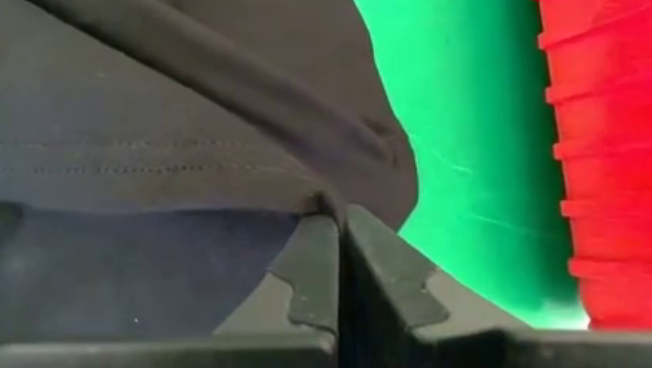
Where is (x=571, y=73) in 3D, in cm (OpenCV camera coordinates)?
(13.7, -6.3, 29.0)

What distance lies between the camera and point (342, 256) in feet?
0.29

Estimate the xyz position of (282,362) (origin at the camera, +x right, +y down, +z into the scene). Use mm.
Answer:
(-3, 12, 35)

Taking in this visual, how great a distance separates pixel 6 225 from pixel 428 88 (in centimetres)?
22.2

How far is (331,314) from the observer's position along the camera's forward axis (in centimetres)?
6.5

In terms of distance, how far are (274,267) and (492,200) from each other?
25.0 cm

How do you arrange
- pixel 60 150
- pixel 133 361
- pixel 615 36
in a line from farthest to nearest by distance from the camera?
pixel 615 36, pixel 60 150, pixel 133 361

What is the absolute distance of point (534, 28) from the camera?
1.113 feet

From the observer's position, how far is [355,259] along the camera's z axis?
84 mm

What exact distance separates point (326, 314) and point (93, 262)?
142mm

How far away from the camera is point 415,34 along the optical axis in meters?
0.29

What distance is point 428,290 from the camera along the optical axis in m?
0.07

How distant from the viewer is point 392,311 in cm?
6.7

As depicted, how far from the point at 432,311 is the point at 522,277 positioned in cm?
26.5

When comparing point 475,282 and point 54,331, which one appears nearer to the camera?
point 54,331

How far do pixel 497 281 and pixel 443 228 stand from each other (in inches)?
1.86

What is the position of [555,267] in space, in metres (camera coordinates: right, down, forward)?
(0.140, 0.050, 0.322)

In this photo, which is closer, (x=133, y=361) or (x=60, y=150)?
(x=133, y=361)

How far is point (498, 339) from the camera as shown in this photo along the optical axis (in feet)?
0.14

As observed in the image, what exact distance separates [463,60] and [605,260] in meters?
0.14

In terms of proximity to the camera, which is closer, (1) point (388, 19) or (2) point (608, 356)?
(2) point (608, 356)

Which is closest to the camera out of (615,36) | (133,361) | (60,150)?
(133,361)

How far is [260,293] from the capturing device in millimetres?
69
